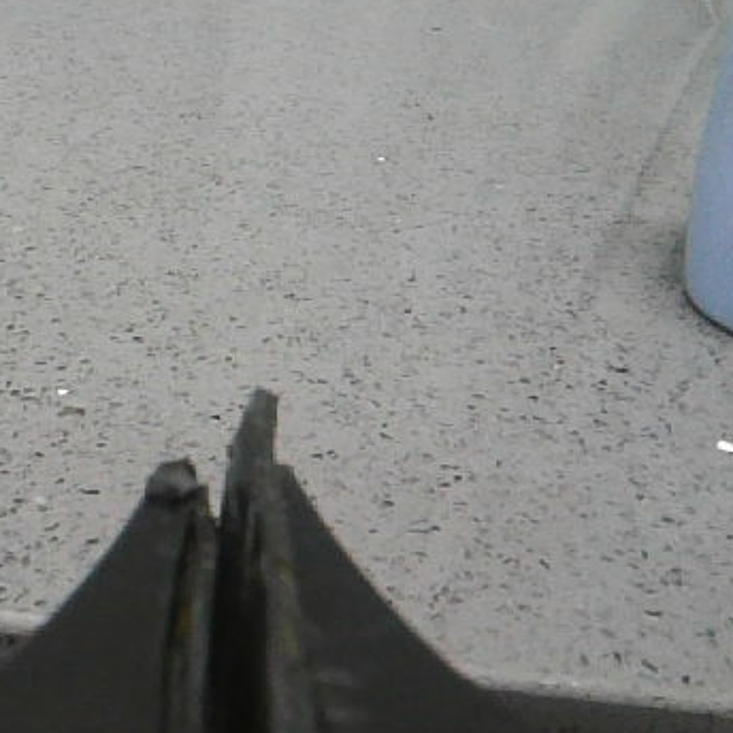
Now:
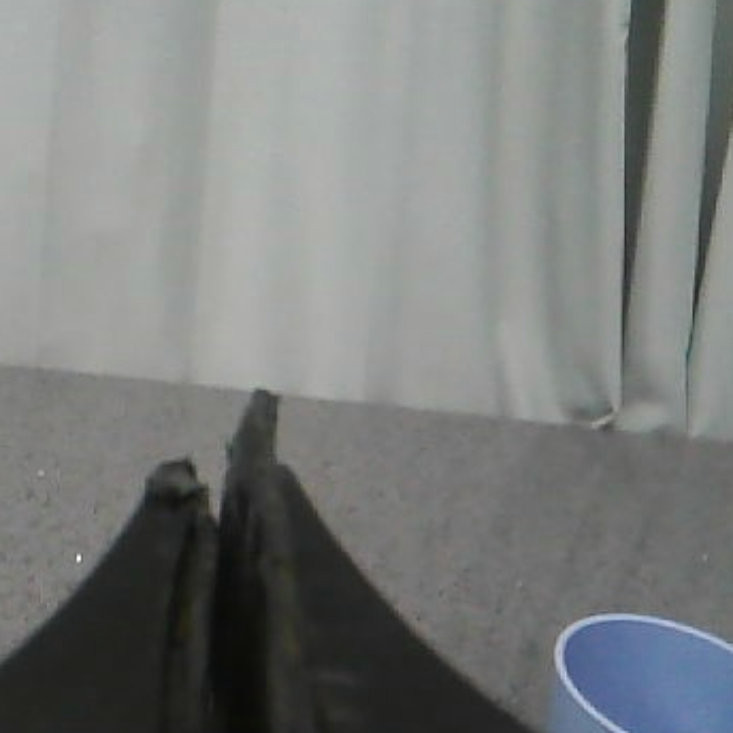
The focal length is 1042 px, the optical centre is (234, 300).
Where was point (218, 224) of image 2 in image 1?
out of view
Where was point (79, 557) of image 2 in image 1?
[126, 36]
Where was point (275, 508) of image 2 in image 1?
on the gripper
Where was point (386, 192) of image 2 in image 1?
out of view
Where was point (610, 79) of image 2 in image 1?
out of view
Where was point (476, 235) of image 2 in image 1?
out of view
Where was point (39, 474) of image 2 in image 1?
out of view
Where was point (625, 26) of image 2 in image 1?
out of view
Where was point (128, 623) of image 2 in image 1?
on the gripper
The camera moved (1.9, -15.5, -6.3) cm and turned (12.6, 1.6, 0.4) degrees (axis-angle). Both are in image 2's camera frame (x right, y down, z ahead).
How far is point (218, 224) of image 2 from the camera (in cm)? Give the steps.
Same point in image 1: out of view, so can't triangulate
Estimated depth ~ 81.2 cm
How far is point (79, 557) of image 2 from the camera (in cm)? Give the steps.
Same point in image 1: (126, 36)
Lens distortion: small
With the camera's turn undone = (126, 36) rotated by (-12.6, -1.6, -0.4) degrees = (99, 271)
Parallax in y = 271 - 557 = -286 px
Pixels from centre = 271 - 300 = -29 px
Depth = (focal length * move down - pixels from centre * move ahead) / parallax = (1042 * (-15.5) - (-29) * (-6.3)) / (-286) = (-16151 - 182.7) / (-286) = -16333.7 / (-286) = 57.1 cm
